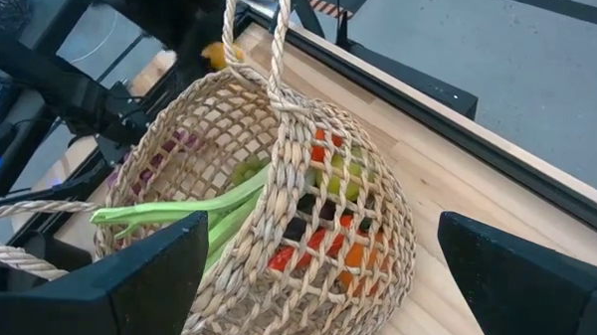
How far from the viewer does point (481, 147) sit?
1.294 feet

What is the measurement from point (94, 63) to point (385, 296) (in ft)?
10.014

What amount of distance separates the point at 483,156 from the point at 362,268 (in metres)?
0.223

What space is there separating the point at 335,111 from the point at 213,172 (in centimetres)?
23.5

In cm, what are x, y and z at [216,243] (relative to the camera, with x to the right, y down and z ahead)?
(-7.5, 6.9, 29.2)

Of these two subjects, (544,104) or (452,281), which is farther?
(544,104)

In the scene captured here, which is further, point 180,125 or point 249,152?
point 249,152

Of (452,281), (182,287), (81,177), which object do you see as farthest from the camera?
(81,177)

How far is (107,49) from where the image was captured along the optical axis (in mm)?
2616

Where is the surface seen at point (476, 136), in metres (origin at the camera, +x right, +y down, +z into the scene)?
(0.220, -0.038, 0.397)

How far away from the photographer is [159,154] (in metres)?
0.421

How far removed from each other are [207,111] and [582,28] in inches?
58.36

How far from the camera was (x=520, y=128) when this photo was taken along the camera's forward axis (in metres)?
1.157

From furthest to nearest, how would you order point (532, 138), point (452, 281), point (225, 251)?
point (532, 138), point (452, 281), point (225, 251)

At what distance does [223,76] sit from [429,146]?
282mm

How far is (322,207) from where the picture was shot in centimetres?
27.3

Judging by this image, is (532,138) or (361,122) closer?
(361,122)

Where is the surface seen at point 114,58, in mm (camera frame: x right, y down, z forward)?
(-1462, -871, 2534)

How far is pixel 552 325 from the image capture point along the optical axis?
0.066 metres

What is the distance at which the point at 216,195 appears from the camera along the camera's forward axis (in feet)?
1.616

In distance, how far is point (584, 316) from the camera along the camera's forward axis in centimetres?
5.9

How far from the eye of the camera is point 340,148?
296 mm

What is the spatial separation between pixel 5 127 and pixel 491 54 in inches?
64.18
